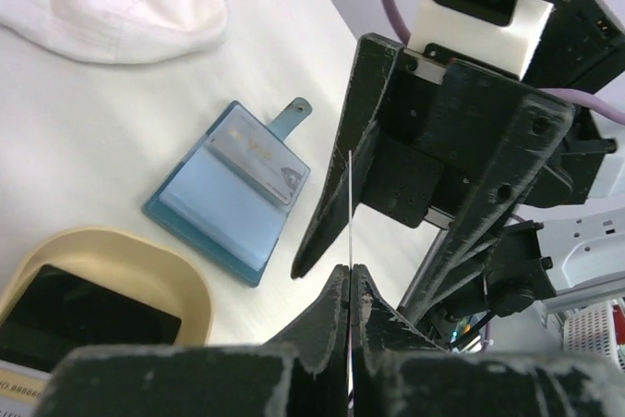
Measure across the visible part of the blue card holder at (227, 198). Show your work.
Actual size ≈ 10.0 cm
Opposite edges: (198, 139), (294, 204)
Size in the image = √((294 - 198)² + (204 - 139)²) = 116 px
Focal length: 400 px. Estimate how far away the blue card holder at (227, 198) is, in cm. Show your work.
Distance = focal length × actual size / size in the image = 400 × 10.0 / 116 = 34.5 cm
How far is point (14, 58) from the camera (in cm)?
25.9
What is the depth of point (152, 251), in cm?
24.1
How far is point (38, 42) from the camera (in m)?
0.270
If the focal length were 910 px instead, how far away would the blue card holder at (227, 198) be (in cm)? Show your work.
Distance = focal length × actual size / size in the image = 910 × 10.0 / 116 = 78.4 cm
